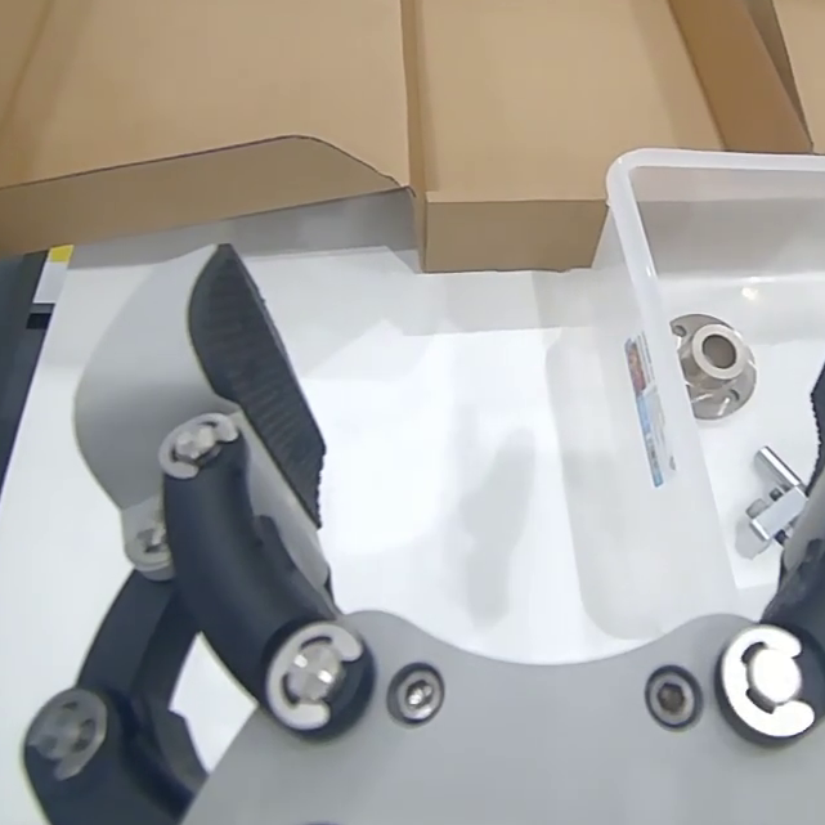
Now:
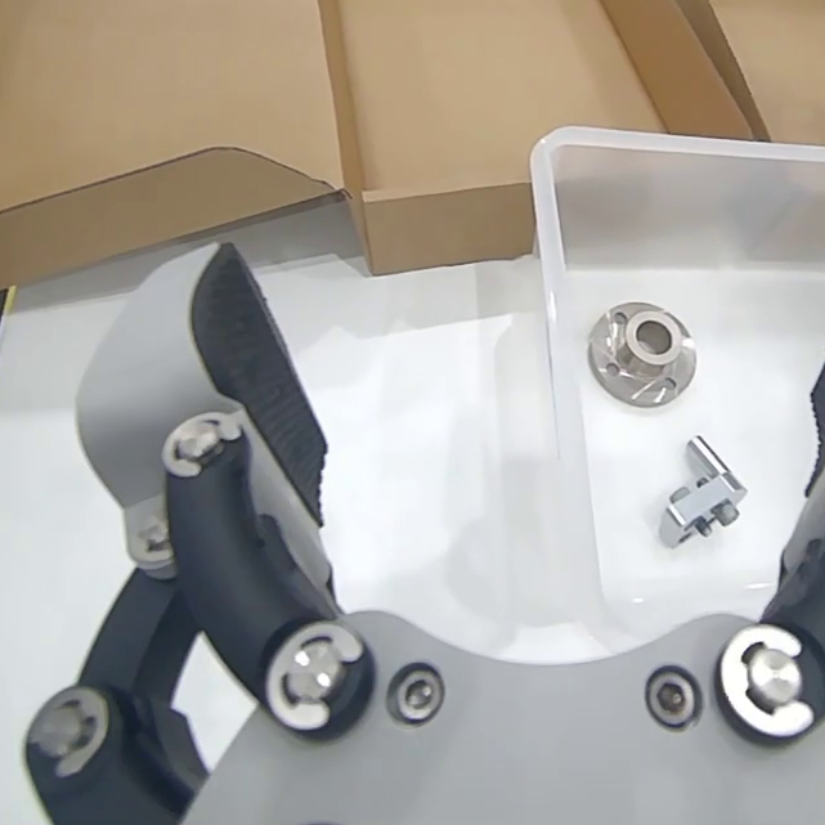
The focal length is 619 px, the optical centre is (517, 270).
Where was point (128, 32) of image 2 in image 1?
[204, 4]
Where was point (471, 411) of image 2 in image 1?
[516, 416]
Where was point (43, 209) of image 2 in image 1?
[120, 179]
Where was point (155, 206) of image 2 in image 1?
[228, 186]
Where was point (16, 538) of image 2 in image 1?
[62, 501]
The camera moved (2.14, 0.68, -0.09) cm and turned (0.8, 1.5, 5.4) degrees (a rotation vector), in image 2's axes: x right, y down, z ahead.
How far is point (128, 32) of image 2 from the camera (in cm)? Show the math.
Match in image 1: (204, 4)
Lens distortion: too large to triangulate
Depth ≈ 34.3 cm
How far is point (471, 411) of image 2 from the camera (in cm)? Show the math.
Match in image 1: (516, 416)
Lens distortion: small
Corrected for the turn = (516, 416) rotated by (-0.8, -1.5, -5.4) degrees = (514, 425)
Parallax in x = 514 - 471 = 43 px
Pixels from centre = 514 - 517 = -3 px
Depth = (focal length · move right - pixels from centre · move ahead) / parallax = (619 · 2.14 - (-3) · (-0.09)) / 43 = (1324.66 - 0.27) / 43 = 1324.39 / 43 = 30.8 cm
